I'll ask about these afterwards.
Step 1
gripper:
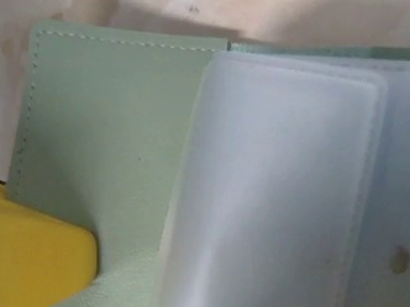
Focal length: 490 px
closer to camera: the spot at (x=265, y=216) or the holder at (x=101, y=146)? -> the spot at (x=265, y=216)
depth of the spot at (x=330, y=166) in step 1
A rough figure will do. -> 9 cm
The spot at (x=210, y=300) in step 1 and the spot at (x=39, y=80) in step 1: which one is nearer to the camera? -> the spot at (x=210, y=300) in step 1
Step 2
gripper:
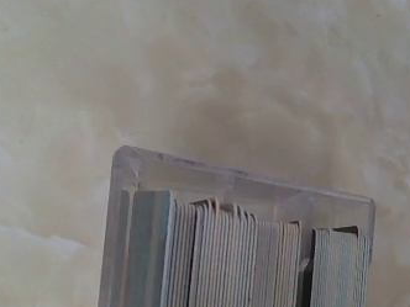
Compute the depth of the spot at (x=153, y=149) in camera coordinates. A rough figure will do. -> 19 cm
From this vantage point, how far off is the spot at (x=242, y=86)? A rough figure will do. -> 21 cm
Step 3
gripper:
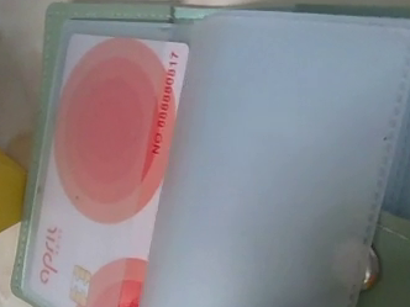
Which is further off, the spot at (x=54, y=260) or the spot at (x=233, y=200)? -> the spot at (x=54, y=260)
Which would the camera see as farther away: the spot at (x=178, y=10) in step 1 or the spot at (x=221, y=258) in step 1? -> the spot at (x=178, y=10) in step 1
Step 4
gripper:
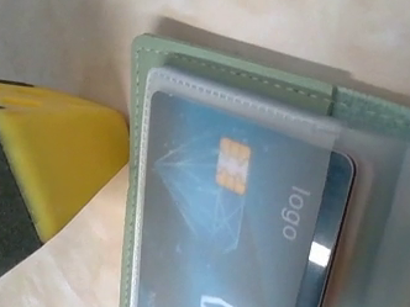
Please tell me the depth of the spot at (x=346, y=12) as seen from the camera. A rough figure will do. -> 9 cm
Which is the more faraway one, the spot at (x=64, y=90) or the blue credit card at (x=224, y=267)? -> the spot at (x=64, y=90)
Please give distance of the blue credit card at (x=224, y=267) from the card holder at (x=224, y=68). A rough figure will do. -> 5 cm
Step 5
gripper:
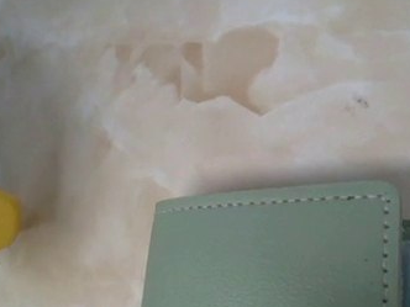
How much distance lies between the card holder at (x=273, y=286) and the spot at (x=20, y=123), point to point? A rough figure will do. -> 16 cm
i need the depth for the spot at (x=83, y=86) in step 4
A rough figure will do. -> 16 cm
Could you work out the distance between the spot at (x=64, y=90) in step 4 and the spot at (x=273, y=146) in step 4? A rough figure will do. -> 10 cm
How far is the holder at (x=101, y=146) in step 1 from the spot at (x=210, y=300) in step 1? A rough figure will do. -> 6 cm
